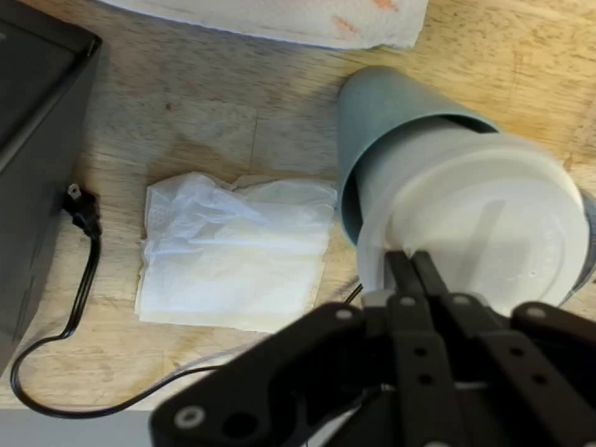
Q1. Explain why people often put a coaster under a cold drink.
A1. A coaster catches the condensation so it doesn't leave water marks on the furniture.

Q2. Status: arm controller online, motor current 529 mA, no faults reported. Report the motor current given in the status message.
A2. 529 mA

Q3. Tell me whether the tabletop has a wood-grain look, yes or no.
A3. Yes, it does.

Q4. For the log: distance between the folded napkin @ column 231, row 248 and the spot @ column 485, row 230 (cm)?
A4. 24.7 centimeters

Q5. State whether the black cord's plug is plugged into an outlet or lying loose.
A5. The plug is lying loose, not plugged into anything.

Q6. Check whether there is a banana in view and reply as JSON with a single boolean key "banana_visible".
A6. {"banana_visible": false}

